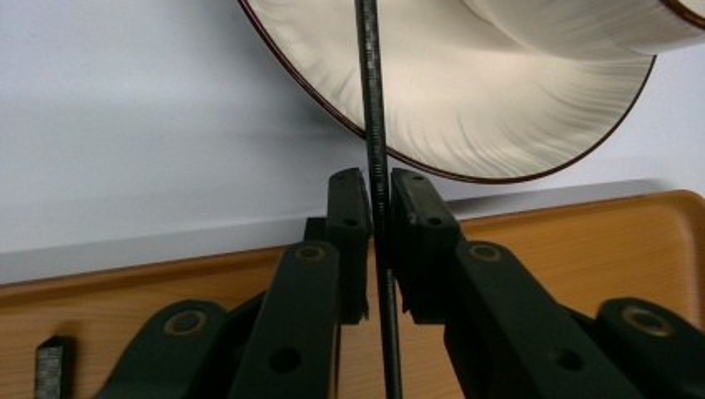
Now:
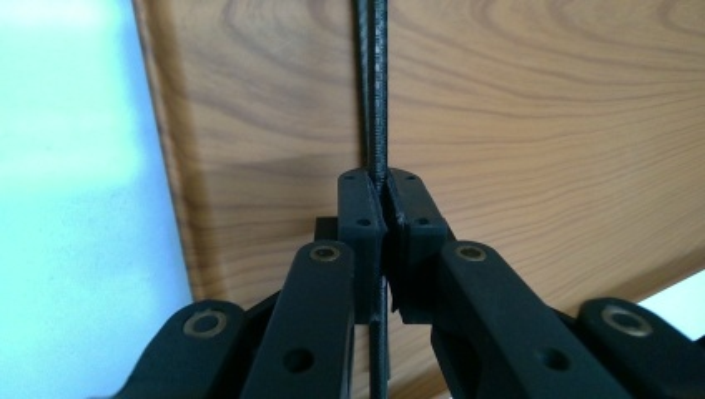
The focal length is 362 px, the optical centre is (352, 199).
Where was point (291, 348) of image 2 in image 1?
on the gripper
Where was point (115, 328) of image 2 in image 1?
out of view
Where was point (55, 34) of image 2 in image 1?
out of view
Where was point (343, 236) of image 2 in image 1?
on the gripper
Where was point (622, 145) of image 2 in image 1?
out of view
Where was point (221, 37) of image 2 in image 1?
out of view
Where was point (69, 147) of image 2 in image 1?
out of view
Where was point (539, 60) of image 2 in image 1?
out of view
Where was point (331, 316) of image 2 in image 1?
on the gripper
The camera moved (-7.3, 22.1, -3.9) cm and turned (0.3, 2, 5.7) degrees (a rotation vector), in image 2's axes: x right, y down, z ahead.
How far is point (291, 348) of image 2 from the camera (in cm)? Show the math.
Same point in image 1: it moves with the camera, so can't triangulate
Depth ≈ 5.1 cm
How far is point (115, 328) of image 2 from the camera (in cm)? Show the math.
Same point in image 1: out of view, so can't triangulate
Depth ≈ 9.8 cm
